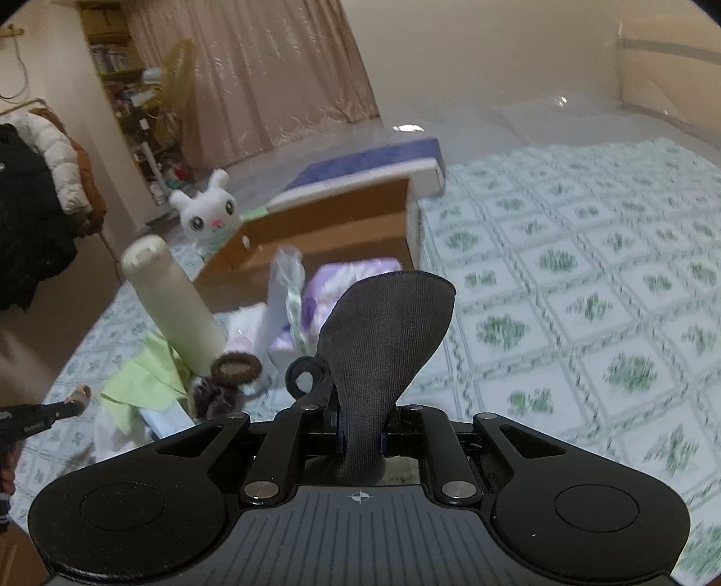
Prompt: Is the green-patterned bedspread at (563,271) farther from the camera than point (371,423)? Return a boolean.
Response: True

Prompt: Tell me if point (370,231) is beyond 40 inches from the camera. Return a boolean.
Response: False

Prompt: i need the depth for point (105,223)
Response: 55.7 inches.

Prompt: Compute the norm of the vector from the green-patterned bedspread at (563,271) to point (133,157).
Response: 87.7 inches.

Prompt: Need to know the nearer one: point (133,157) or point (451,260).
Response: Point (451,260).

Prompt: Need depth of point (606,407) from the camera.
Response: 8.2 inches.

Prompt: camera to point (411,156) distance pls
Response: 25.2 inches.

